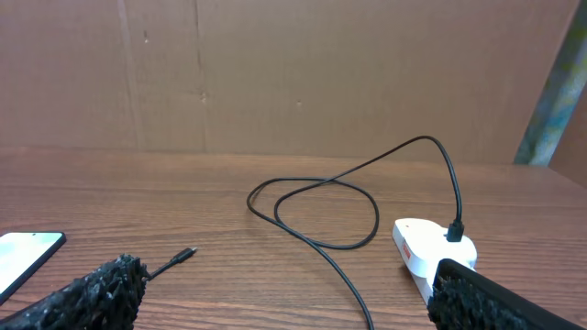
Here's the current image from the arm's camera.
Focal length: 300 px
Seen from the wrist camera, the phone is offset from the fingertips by 12.2 inches to the left.
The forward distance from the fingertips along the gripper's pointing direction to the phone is 7.9 inches.
